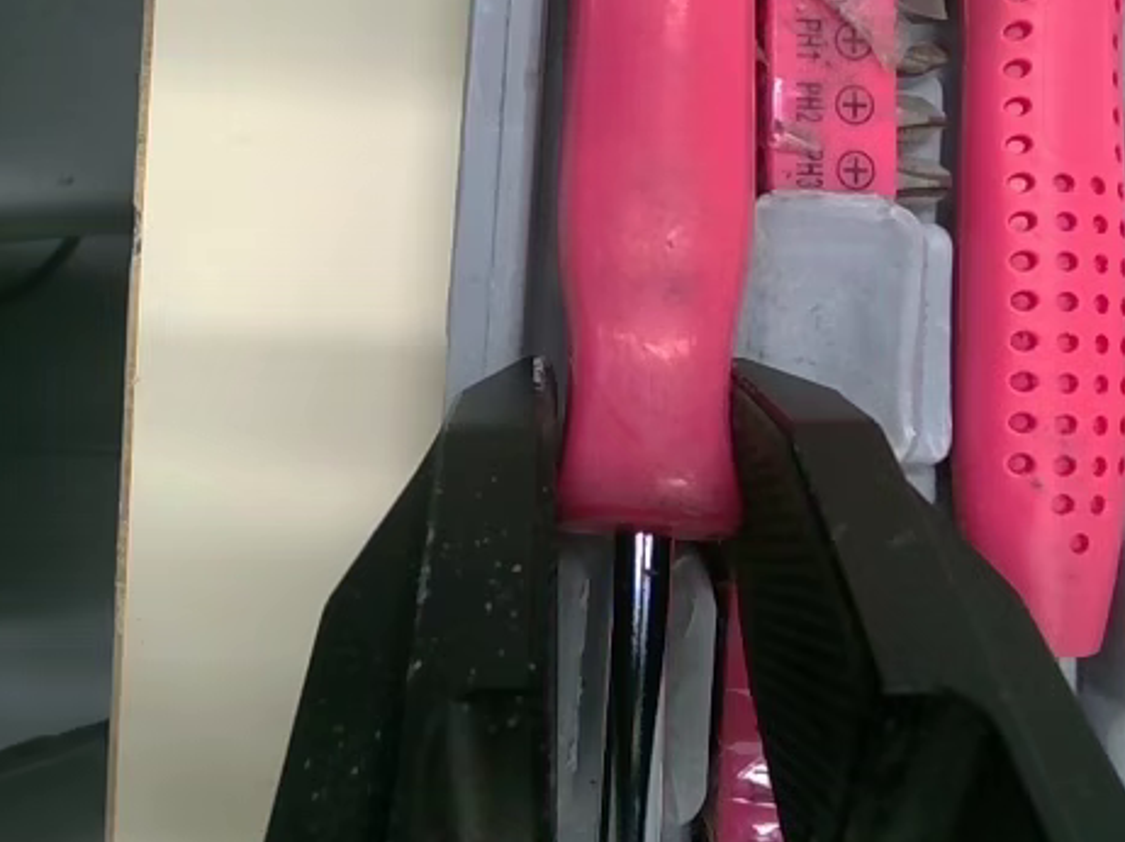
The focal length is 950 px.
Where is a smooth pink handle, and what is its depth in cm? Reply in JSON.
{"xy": [663, 69], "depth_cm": 9.6}
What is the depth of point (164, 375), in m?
0.121
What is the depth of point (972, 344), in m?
0.110
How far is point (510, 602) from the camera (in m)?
0.061
